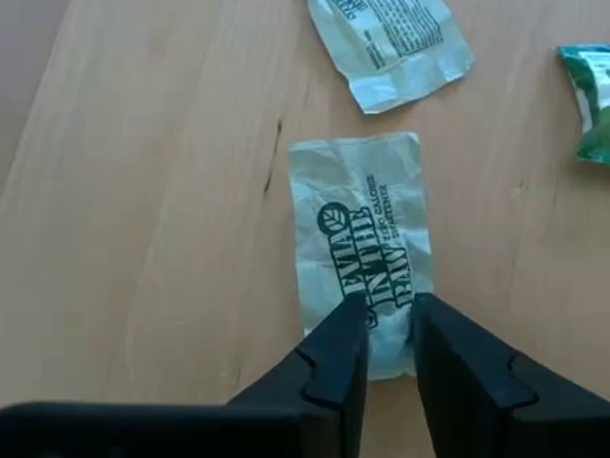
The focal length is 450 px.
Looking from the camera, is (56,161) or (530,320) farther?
(56,161)

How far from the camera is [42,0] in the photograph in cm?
13.7

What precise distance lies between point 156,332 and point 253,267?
0.097 ft

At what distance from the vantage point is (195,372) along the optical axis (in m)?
0.113

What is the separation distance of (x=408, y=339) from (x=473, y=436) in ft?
0.106

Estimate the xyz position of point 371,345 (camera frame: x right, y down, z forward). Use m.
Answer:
(0.015, 0.026, 0.099)

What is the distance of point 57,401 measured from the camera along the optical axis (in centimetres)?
11.7

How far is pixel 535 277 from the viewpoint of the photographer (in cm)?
10.4

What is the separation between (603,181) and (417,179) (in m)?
0.048

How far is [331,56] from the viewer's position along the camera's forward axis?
0.120m

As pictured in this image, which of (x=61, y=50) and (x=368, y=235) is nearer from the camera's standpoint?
(x=368, y=235)

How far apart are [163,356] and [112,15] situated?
9.7cm

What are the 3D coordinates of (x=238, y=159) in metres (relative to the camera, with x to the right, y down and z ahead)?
(-0.017, -0.018, 0.120)

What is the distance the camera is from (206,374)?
11.2cm

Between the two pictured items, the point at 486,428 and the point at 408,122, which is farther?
the point at 408,122

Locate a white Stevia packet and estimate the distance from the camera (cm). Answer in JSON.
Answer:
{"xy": [357, 230], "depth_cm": 10.1}

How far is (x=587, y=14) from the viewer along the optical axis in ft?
0.368

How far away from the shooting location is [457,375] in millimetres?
71
